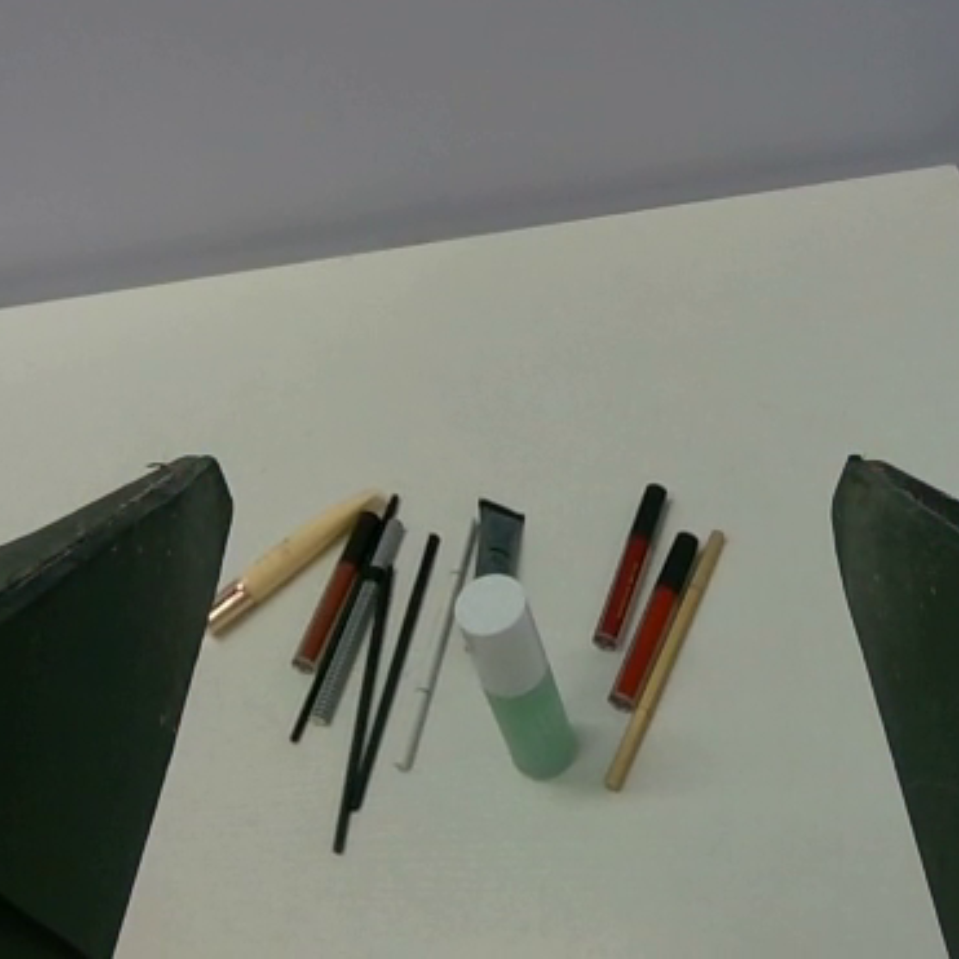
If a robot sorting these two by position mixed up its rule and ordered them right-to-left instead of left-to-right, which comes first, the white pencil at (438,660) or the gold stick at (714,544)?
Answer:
The gold stick
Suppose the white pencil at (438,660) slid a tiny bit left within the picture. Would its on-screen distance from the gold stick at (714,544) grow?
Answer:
Yes
